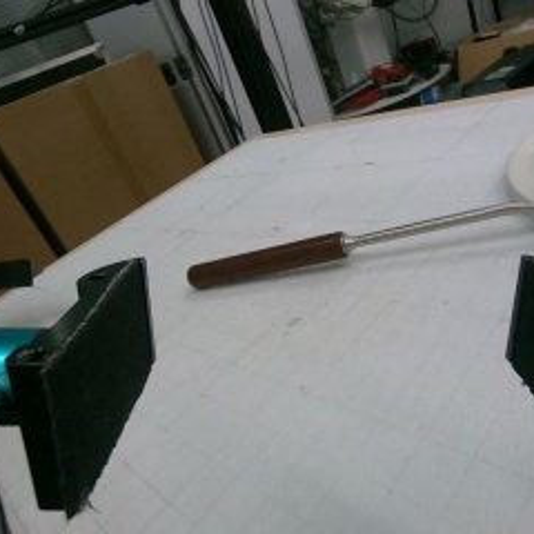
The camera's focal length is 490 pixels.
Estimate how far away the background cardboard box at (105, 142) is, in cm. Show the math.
Real size ≈ 75.2 cm
Edge pixels: (16, 187), (177, 107)
Apparent size = √((177 − 16)² + (187 − 107)²) = 180 px
Depth = focal length × real size ÷ apparent size = 490 × 75.2 ÷ 180 = 204.7 cm
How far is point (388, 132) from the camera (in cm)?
51.6
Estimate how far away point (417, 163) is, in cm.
40.7
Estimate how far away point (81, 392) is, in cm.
7.1
